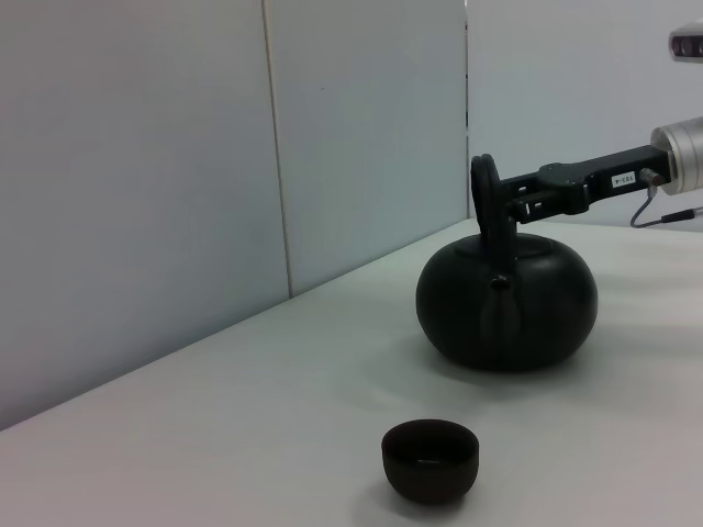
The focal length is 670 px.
Q: For my depth test, please say which of the teacup at pixel (x=431, y=459) and the handle at pixel (x=483, y=192) is the farther object.
A: It would be the handle.
Q: Tell me if the spot at pixel (x=202, y=237) is nearer to the camera than 0.3 metres.
A: nope
Q: distance camera the teapot at pixel (x=505, y=309)
Measure in meters.
A: The camera is 0.420 metres from the teapot at pixel (x=505, y=309).
